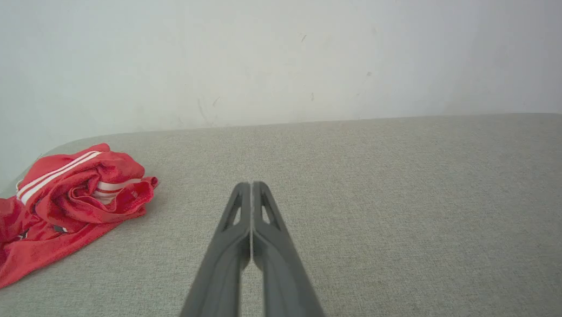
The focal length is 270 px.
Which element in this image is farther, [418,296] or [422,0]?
[422,0]

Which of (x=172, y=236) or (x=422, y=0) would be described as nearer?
(x=172, y=236)

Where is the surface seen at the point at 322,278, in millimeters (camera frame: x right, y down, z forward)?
(37, 107, 234)

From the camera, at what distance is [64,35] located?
1.675 ft

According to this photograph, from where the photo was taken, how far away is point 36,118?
0.599m

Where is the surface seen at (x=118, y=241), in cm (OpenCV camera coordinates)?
(-17.2, 8.8, 26.2)

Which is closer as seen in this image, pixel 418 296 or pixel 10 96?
pixel 418 296

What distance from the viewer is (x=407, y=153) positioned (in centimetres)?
39.6

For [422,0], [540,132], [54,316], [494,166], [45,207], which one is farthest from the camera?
[422,0]

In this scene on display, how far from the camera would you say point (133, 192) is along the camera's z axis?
0.285 meters

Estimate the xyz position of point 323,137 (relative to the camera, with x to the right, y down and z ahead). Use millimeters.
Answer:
(70, -35, 447)

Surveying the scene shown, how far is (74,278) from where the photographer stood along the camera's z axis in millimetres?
229

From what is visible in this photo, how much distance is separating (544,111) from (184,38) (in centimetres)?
93.1

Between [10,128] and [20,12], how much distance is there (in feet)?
0.997

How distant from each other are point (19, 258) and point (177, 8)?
0.487 meters

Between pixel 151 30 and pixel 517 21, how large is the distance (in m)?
0.781

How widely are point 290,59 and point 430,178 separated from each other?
1.256 feet

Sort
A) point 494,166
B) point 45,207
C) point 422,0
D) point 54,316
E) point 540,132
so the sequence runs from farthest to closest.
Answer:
point 422,0 > point 540,132 > point 494,166 > point 45,207 > point 54,316

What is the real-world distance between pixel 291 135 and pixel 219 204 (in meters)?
0.199

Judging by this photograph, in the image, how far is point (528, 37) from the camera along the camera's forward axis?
612 mm

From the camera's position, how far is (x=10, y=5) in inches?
18.37

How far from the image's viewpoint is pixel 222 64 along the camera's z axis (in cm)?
57.9

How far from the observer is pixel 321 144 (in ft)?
1.385
